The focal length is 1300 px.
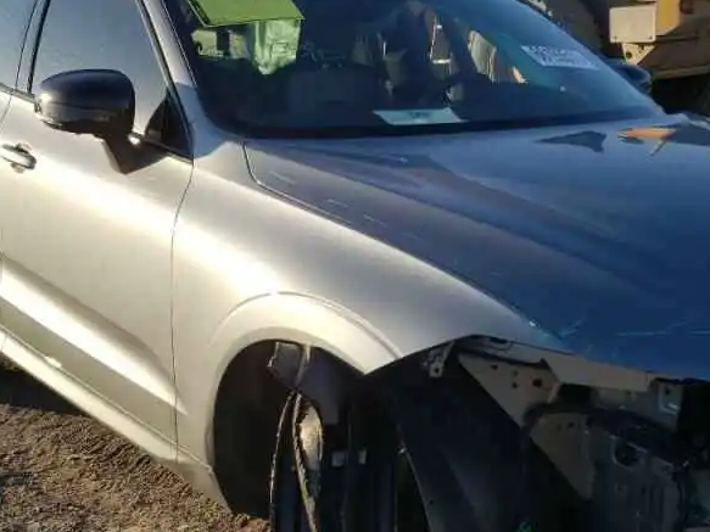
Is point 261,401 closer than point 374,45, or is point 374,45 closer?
point 261,401

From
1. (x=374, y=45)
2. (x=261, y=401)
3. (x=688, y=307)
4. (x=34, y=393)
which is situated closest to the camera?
(x=688, y=307)

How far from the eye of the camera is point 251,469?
3.34 meters

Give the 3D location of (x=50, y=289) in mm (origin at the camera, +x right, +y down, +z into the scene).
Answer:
(-919, 71, 3972)

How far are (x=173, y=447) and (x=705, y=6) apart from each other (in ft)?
28.3

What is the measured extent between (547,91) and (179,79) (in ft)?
3.83

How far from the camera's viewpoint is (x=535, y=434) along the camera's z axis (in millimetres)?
2747

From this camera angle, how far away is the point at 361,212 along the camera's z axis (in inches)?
117

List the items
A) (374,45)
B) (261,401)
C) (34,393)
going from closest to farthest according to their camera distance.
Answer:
1. (261,401)
2. (374,45)
3. (34,393)

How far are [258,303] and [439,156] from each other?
70 cm

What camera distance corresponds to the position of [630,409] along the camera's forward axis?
265 cm

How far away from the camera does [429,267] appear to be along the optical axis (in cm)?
270

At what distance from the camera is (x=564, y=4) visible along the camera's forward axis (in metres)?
12.1

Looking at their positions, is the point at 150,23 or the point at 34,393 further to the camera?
the point at 34,393

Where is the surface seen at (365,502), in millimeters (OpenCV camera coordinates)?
(24, 519, 2828)

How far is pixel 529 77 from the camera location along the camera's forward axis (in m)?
4.09

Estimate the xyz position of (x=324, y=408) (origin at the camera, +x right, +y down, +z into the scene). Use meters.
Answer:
(-0.06, 0.31, 2.78)

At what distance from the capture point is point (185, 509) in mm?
4139

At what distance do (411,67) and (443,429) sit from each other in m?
1.53

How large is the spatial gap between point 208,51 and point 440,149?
28.6 inches

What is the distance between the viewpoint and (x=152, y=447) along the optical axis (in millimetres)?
3599

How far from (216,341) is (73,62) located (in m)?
1.34

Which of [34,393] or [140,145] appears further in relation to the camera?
[34,393]
